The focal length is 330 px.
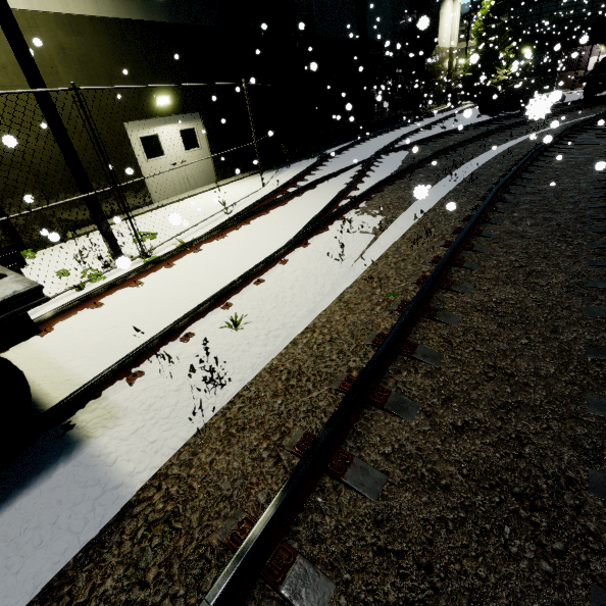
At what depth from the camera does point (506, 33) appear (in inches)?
1131

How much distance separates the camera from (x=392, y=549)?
6.46ft

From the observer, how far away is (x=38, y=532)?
2.37m

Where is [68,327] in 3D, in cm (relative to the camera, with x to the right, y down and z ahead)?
(-324, 34, 460)

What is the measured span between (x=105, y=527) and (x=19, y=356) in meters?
2.93

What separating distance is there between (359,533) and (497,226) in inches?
219

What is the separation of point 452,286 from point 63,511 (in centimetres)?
448

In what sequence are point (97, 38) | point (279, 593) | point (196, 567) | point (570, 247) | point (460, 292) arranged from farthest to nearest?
point (97, 38), point (570, 247), point (460, 292), point (196, 567), point (279, 593)

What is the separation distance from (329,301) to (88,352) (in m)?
3.13

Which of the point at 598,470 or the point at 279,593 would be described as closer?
the point at 279,593

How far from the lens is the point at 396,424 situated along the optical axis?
2666 millimetres

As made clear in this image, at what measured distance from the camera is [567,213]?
19.1 ft

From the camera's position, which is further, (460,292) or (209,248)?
(209,248)

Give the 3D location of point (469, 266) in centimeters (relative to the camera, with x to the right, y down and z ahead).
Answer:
(239, -53, 462)

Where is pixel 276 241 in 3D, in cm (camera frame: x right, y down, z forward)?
(-51, -123, 644)

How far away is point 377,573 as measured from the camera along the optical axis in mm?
1881

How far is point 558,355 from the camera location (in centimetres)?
305

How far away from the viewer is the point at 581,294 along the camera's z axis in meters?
3.78

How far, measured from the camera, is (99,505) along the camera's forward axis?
252 cm

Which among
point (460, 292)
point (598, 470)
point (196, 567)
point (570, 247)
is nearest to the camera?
point (196, 567)

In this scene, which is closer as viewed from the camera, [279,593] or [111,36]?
[279,593]

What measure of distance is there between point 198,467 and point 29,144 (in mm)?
9904

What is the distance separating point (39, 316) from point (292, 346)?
365cm
